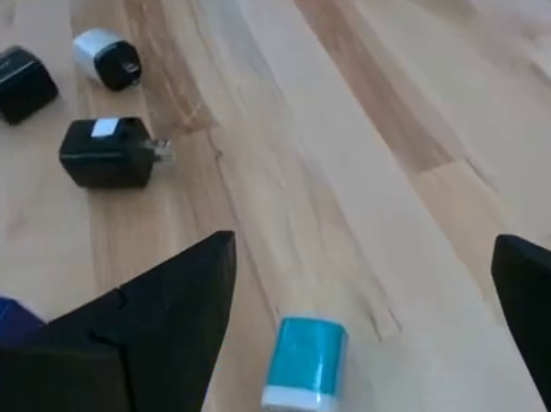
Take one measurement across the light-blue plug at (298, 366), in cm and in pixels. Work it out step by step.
Real span: about 2.8 cm
Opposite edges: (271, 359), (341, 377)
Span in pixels = sqrt((341 - 271)^2 + (377 - 359)^2) = 72 px
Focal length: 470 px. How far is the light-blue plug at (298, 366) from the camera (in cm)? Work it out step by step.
Depth = focal length * real span / span in pixels = 470 * 2.8 / 72 = 18.3 cm
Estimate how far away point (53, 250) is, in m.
0.245
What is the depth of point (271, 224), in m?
0.252
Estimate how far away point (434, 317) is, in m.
0.218
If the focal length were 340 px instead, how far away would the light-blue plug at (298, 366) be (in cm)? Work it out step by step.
Depth = focal length * real span / span in pixels = 340 * 2.8 / 72 = 13.2 cm
